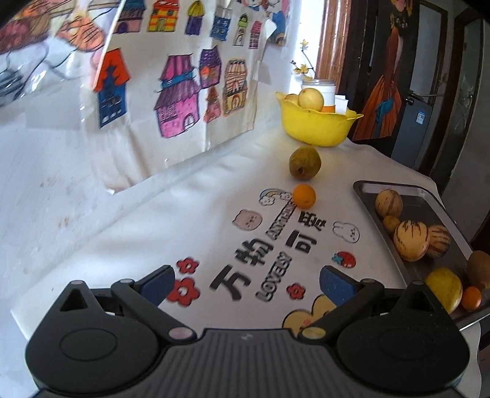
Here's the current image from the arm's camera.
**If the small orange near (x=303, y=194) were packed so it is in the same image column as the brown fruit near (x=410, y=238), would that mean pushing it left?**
no

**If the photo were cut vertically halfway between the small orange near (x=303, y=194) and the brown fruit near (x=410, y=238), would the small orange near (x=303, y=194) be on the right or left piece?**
left

